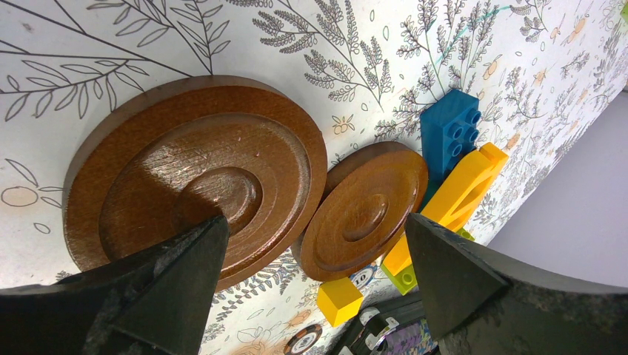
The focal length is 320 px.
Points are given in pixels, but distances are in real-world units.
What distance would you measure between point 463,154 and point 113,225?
0.205 meters

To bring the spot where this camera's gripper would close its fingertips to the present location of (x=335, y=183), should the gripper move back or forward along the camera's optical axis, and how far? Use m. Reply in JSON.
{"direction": "forward", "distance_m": 0.027}

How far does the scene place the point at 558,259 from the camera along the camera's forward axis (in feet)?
1.525

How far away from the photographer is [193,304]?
111 mm

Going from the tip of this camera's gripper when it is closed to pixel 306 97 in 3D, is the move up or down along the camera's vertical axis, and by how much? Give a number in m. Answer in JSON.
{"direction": "up", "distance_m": 0.056}

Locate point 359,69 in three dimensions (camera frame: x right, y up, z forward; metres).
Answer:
(0.020, 0.053, 0.153)

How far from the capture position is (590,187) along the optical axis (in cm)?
46.4

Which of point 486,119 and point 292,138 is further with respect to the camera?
point 486,119

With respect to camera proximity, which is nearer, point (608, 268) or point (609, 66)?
point (609, 66)

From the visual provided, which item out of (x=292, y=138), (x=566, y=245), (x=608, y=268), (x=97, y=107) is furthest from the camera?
(x=566, y=245)

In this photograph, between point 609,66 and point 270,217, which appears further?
point 609,66

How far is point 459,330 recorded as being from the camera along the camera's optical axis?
0.094 m

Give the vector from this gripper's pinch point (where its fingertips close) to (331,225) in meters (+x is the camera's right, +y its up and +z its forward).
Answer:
(0.010, -0.009, 0.049)

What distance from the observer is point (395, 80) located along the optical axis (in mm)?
172

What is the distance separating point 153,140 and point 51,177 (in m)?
0.035

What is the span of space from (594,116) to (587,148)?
59 mm

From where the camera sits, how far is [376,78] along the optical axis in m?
0.163

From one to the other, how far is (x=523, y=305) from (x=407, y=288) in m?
0.229

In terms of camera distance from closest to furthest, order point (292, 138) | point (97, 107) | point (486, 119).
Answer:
point (97, 107), point (292, 138), point (486, 119)

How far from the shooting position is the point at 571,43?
0.271 meters

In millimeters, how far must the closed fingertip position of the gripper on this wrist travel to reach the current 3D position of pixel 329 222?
46

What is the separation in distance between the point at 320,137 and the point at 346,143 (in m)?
0.033

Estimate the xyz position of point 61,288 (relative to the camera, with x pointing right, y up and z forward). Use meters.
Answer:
(-0.053, -0.022, 0.065)

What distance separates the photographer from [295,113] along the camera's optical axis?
132 millimetres

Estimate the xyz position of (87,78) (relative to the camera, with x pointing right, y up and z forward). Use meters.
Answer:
(-0.069, 0.031, 0.094)

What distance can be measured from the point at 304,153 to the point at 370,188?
0.068m

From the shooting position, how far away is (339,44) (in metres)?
0.139
